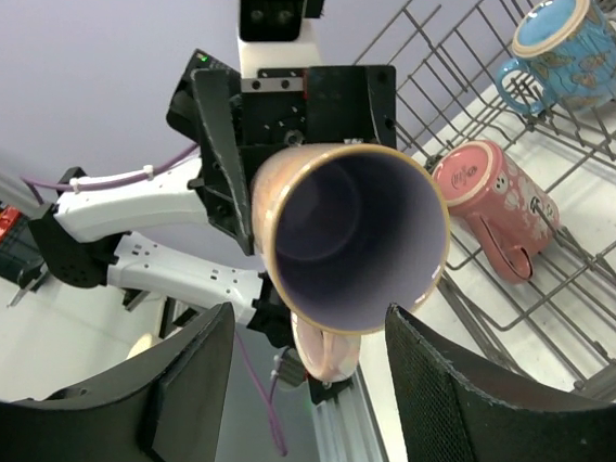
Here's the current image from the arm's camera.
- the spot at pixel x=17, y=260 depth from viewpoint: 2692 millimetres
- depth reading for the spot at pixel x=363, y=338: 608 millimetres
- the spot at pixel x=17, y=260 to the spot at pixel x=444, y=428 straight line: 3213 millimetres
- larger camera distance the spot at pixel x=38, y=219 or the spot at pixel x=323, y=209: the spot at pixel x=38, y=219
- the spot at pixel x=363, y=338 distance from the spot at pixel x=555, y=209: 303 millimetres
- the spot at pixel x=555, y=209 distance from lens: 435 millimetres
